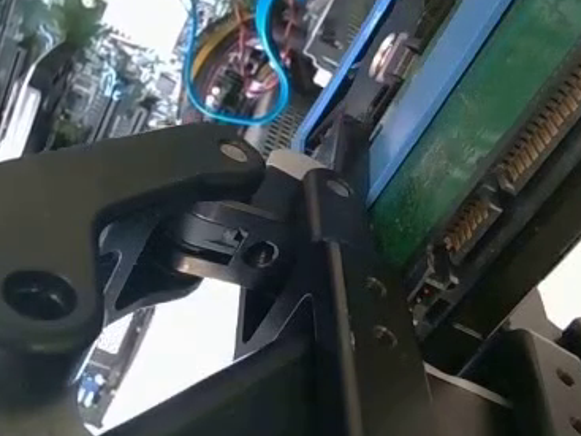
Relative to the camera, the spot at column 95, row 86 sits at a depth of 436 millimetres.
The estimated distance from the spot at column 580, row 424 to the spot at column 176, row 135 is 77 millimetres.
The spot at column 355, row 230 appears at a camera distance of 104 millimetres.
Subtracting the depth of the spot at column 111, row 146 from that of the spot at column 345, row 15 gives 164 millimetres.
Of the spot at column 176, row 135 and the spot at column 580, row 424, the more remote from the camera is the spot at column 176, row 135.
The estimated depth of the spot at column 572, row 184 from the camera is 93 millimetres.
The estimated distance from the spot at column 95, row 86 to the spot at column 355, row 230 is 371 millimetres.
